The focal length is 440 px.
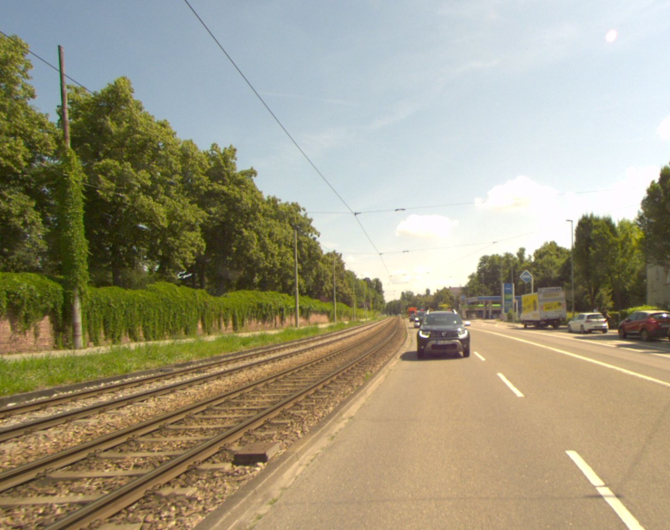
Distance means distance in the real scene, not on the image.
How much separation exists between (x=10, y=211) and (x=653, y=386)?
28.9m

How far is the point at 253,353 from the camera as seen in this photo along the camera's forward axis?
20.3 meters

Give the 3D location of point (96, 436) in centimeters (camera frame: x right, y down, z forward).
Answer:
(-334, 256, 743)

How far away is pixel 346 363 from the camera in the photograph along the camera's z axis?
1556 centimetres

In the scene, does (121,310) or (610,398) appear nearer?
(610,398)

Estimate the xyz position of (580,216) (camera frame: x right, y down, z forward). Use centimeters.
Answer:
(2298, -478, 3807)

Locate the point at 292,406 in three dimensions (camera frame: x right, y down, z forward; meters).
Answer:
(-0.66, 2.50, 8.06)

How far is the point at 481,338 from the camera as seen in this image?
2399 cm

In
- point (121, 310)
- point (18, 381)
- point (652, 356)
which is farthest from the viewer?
point (121, 310)

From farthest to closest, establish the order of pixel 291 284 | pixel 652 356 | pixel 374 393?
pixel 291 284 > pixel 652 356 > pixel 374 393

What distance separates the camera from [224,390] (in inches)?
428

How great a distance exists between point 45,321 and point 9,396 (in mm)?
11786

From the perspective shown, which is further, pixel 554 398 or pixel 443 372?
pixel 443 372

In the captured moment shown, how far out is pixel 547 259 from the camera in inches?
2681

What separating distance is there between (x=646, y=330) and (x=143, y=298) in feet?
84.5

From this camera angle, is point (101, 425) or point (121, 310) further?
point (121, 310)

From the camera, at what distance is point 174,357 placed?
53.7ft

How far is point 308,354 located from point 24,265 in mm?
36438

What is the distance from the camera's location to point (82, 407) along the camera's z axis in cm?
1013

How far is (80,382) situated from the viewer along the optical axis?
39.0 feet

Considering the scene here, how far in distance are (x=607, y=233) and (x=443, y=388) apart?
3050 cm

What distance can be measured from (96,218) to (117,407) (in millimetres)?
21416

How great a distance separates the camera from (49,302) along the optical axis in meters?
20.9
